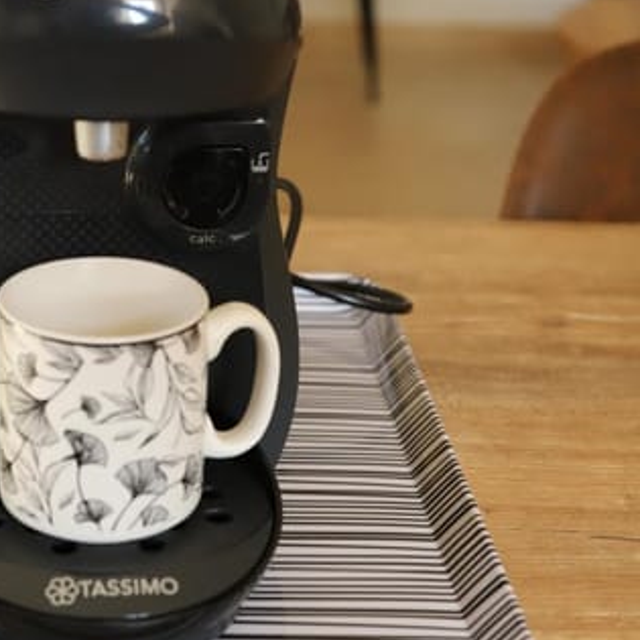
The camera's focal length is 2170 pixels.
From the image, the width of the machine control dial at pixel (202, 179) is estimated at 0.05 meters.
